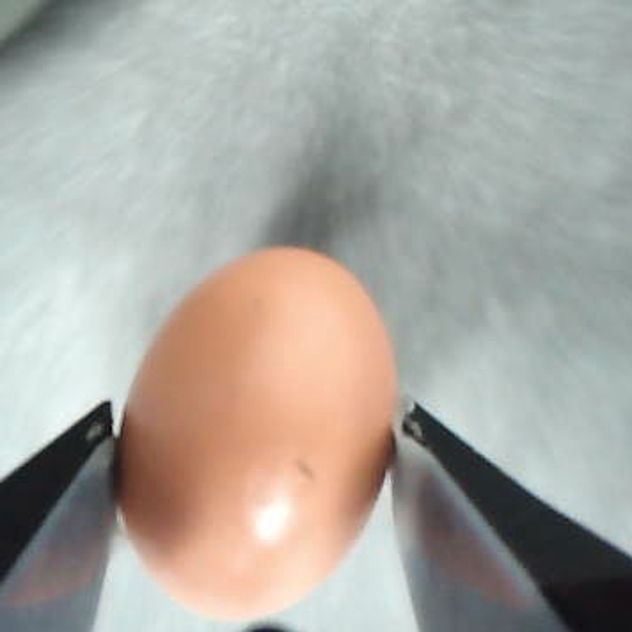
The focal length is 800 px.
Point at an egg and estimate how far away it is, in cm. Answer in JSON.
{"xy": [254, 434], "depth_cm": 10.6}
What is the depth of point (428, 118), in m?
0.163
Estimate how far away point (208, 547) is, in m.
0.107
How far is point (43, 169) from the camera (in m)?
0.173
